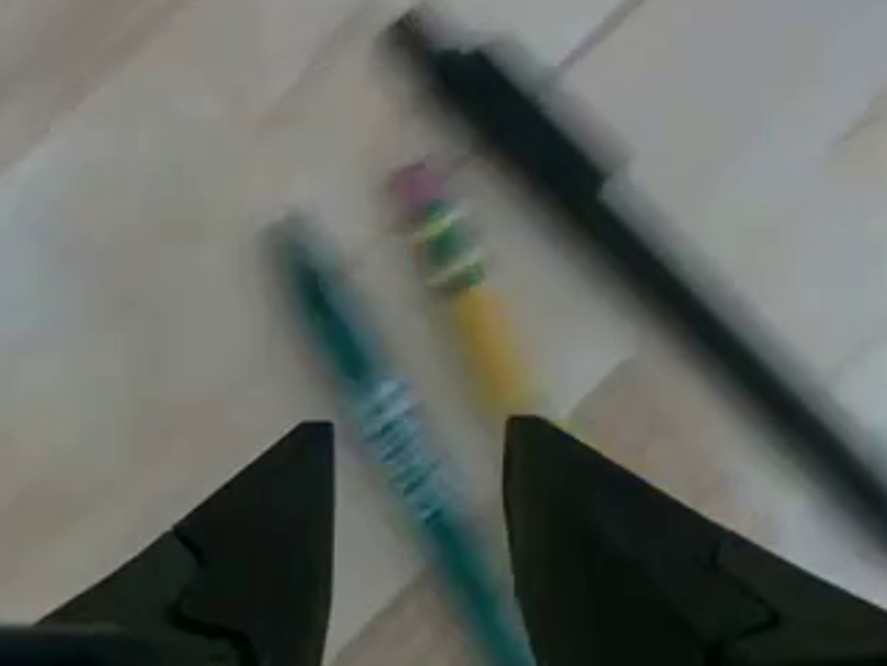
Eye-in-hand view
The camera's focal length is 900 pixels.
Which has less clearance from the photo's bottom edge, the black pen at column 703, row 310 or the green pen at column 393, row 451?
The green pen.
If the robot visits the green pen at column 393, row 451 first and then the black pen at column 703, row 310, which way does it travel between them, right or left?
Right.
Loading items starting from the right side of the image, is the green pen at column 393, row 451 loaded before or after the black pen at column 703, row 310?
After.
With a gradient filter shading the upper part of the frame, which of the green pen at column 393, row 451 or the black pen at column 703, row 310 receives heavier shading?
The black pen.
